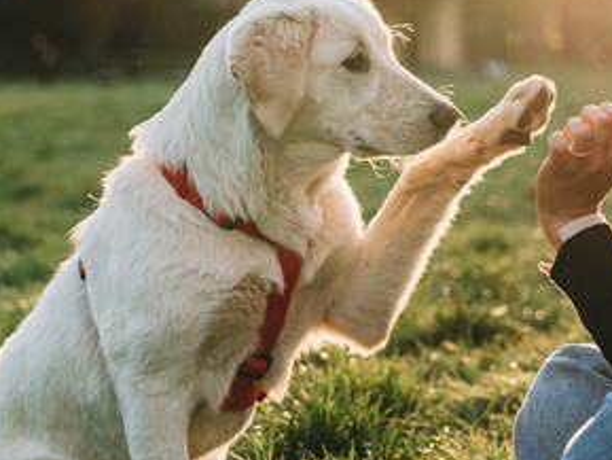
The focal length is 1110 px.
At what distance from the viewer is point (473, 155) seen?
9.72ft

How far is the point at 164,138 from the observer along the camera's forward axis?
325 centimetres

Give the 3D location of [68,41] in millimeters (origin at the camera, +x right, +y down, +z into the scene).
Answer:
(-9231, -7447, 44607)

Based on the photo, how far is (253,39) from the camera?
2970 millimetres

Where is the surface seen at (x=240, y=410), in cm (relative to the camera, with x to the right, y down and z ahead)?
(-18, 51, 323)

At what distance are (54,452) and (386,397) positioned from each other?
54.2 inches

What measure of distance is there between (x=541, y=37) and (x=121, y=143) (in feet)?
129

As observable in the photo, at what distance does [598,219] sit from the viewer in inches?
100

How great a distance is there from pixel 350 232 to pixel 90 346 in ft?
2.67

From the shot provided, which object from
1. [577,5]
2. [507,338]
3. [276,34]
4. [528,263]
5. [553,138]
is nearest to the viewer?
[553,138]

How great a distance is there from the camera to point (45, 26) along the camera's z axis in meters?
44.2

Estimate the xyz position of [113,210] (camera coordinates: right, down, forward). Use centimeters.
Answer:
(-53, -6, 318)

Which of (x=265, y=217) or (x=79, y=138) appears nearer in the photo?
(x=265, y=217)

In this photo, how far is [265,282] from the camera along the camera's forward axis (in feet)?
9.78

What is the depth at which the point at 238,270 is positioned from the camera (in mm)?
2938

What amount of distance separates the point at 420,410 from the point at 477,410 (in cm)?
22

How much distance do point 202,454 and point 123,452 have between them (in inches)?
8.8

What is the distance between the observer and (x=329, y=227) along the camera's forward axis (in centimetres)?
324

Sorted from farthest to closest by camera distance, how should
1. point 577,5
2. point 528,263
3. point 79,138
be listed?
point 577,5 → point 79,138 → point 528,263

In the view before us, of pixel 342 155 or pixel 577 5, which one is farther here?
pixel 577 5

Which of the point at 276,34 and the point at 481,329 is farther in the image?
the point at 481,329

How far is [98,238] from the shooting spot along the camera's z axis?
3194 mm

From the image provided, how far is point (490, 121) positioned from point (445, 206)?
1.03ft
